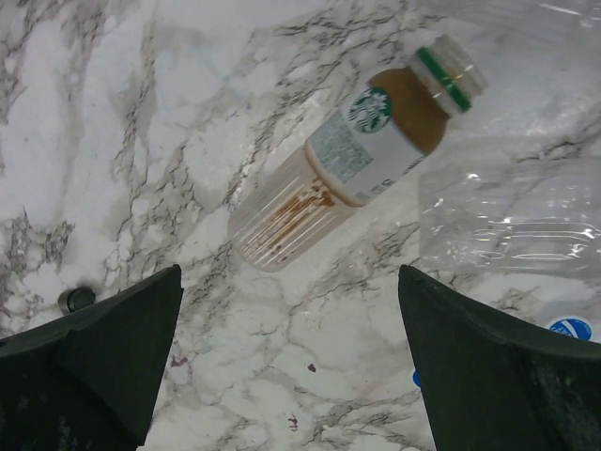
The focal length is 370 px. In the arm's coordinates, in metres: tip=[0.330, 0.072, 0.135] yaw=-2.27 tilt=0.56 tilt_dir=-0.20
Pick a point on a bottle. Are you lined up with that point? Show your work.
Bottle: at (385, 129)
Where the gripper would land: (330, 216)
Offset right in the picture: about 0.029 m
Offset up in the picture: about 0.049 m
Picture right, in the arm's axes = (cos(yaw), sin(yaw)) = (cos(-2.27), sin(-2.27)) = (-0.644, -0.765)
Picture up, in the arm's axes = (-sin(yaw), cos(yaw)) = (0.765, -0.644)
Move = offset right * picture right + offset up * picture up = 0.029 * (-0.644, -0.765) + 0.049 * (0.765, -0.644) = (0.019, -0.054) m
Target = tip + move = (0.330, 0.072) + (0.019, -0.054) = (0.349, 0.018) m
Length of the move = sqrt(0.019^2 + (-0.054)^2) = 0.057 m
Lined up (within 0.02 m)? 0.057 >= 0.02, so no
